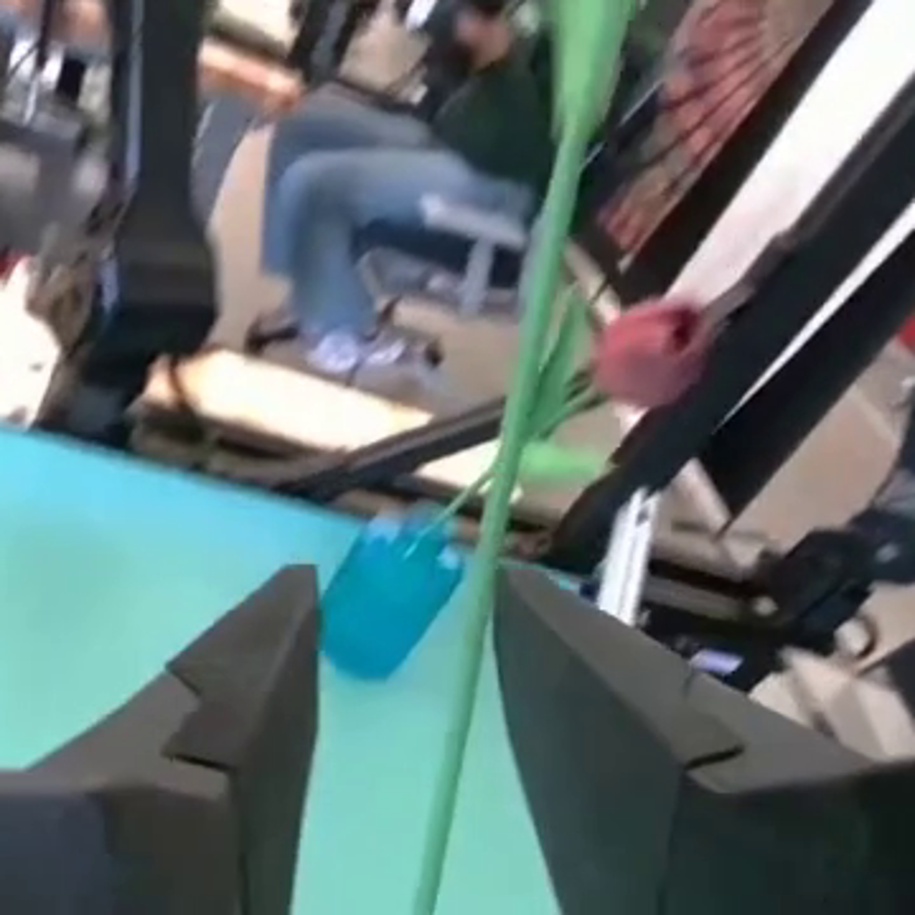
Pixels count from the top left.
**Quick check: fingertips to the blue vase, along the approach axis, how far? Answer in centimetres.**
31.8

